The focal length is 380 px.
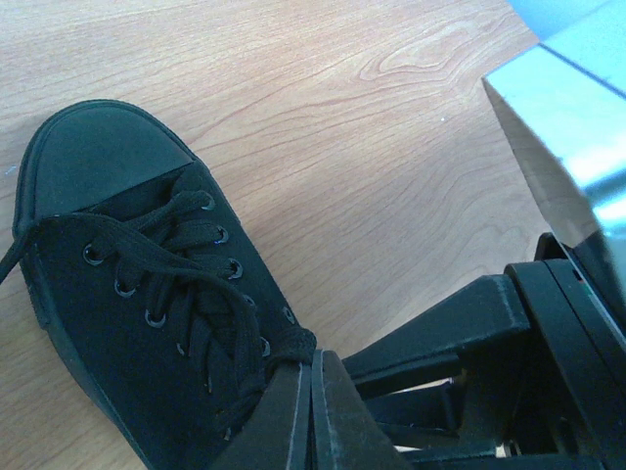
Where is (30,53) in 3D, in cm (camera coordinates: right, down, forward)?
(-15.0, -9.9, 20.4)

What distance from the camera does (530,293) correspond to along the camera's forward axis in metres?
0.096

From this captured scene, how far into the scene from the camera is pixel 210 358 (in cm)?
12.8

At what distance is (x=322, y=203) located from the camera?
24.2 centimetres

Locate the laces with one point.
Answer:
[186, 264]

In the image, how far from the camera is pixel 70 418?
15.0 cm

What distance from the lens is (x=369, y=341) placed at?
0.712 feet

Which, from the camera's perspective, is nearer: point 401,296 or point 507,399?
point 507,399

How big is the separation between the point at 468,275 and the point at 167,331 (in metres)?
0.208

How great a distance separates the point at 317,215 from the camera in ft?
0.777

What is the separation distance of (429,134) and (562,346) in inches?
10.08

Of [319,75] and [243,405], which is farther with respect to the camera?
[319,75]

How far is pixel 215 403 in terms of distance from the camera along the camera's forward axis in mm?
130

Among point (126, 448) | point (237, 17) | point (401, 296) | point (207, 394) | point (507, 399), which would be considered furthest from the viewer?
point (237, 17)

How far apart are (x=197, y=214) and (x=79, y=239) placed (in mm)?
44

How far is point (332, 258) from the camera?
22.9cm

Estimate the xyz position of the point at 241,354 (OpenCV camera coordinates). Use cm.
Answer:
(-2.3, 3.9, 12.8)

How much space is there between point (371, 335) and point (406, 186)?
0.116 meters
